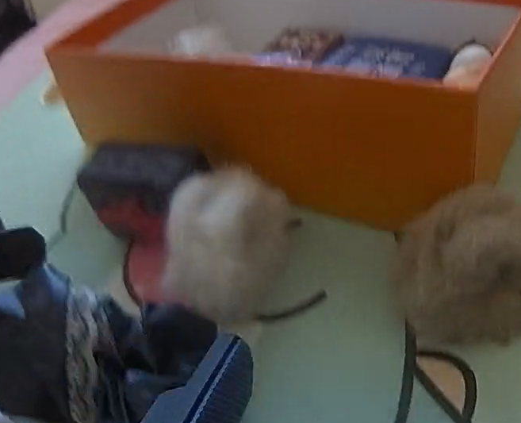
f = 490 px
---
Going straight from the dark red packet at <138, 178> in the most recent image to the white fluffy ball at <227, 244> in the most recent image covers 2.0 in.
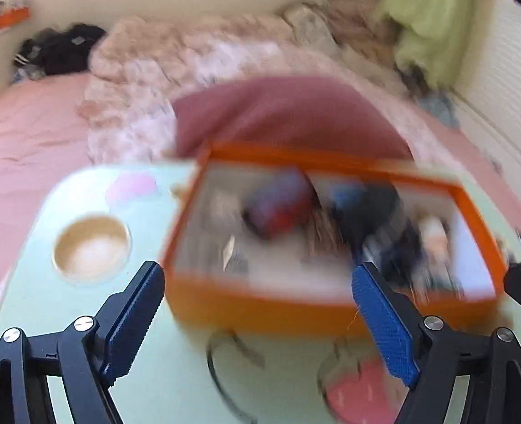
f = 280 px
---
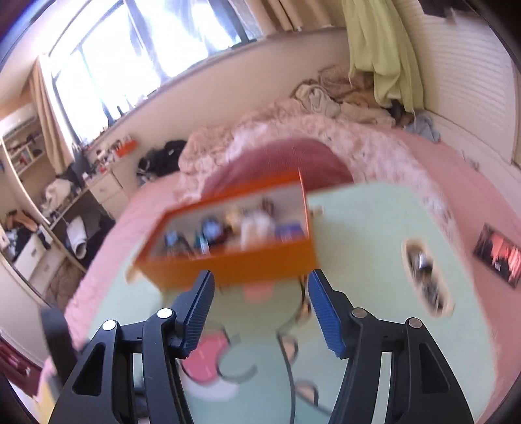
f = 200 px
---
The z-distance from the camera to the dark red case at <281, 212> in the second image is 7.8 in.
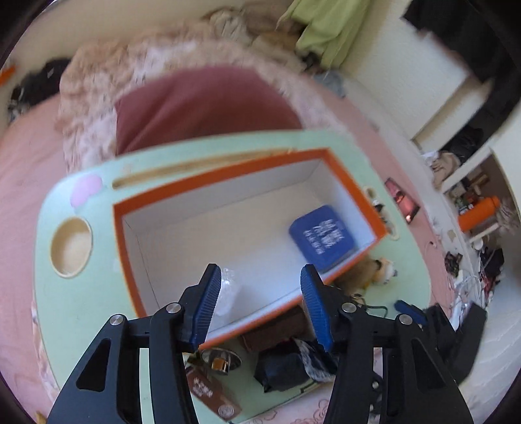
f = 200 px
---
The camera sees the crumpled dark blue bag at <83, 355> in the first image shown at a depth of 5.1 in.
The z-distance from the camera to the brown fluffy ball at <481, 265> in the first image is 4.9 in.
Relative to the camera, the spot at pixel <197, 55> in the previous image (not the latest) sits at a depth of 40.4 in.
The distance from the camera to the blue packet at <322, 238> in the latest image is 8.8 in.
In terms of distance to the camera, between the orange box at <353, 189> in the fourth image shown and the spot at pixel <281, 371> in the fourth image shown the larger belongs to the orange box at <353, 189> in the fourth image shown.
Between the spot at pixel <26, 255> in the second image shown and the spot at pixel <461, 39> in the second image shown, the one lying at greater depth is the spot at pixel <461, 39> in the second image shown.
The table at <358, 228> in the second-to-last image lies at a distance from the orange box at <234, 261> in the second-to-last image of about 6.6 in.
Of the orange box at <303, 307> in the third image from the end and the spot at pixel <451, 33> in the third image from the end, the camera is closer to the orange box at <303, 307> in the third image from the end.
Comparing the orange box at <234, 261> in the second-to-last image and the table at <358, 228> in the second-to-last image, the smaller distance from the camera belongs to the orange box.
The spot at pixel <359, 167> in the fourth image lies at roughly 14.0 in from the camera.
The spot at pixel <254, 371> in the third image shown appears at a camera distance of 6.1 in.
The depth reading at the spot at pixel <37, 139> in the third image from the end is 22.2 in.
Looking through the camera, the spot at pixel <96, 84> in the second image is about 26.9 in away.
